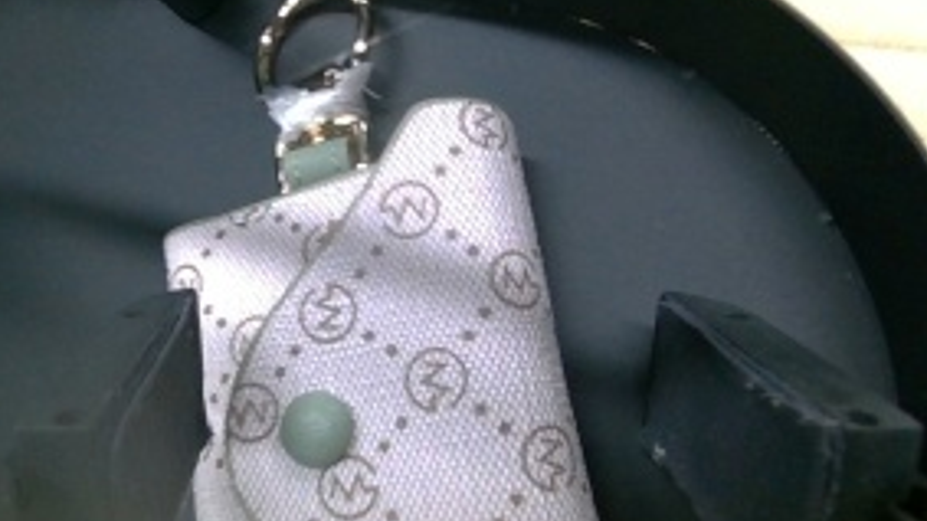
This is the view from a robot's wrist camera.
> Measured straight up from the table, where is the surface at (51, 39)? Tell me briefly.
It's 0.000 meters up.
